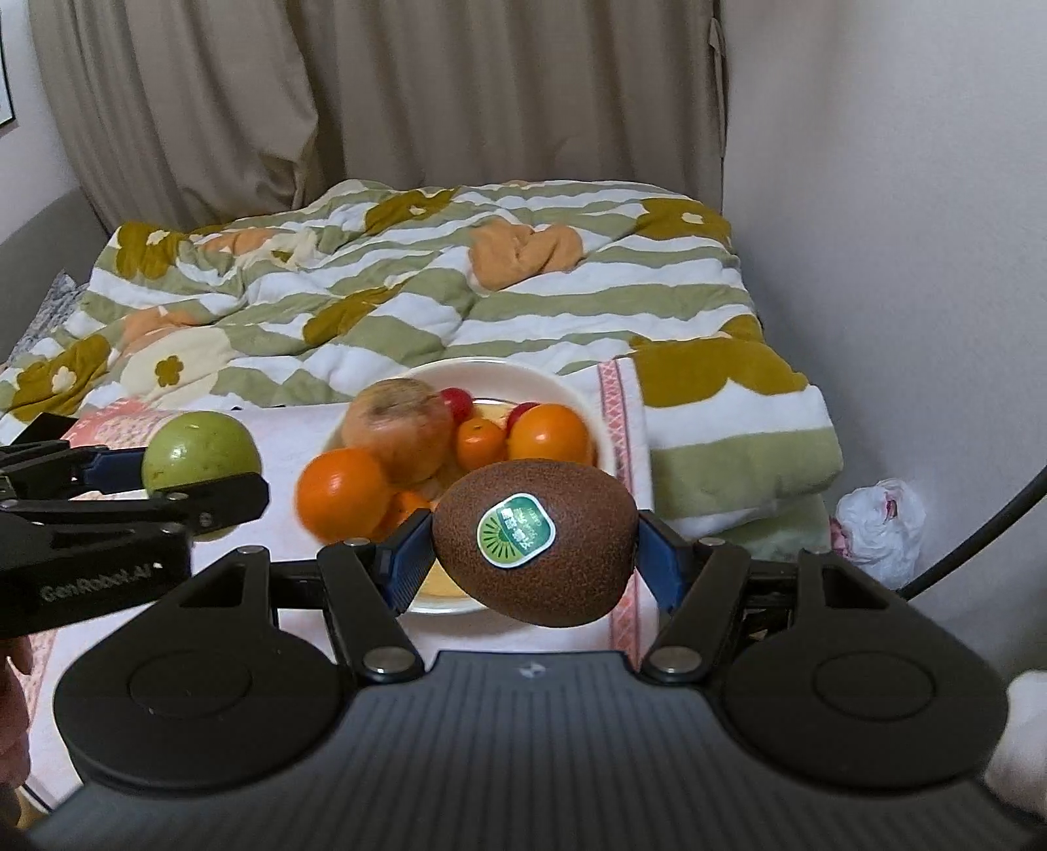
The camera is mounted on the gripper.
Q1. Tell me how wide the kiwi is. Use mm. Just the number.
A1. 54

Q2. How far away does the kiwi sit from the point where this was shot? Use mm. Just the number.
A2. 116

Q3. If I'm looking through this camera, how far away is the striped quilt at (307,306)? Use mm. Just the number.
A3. 838

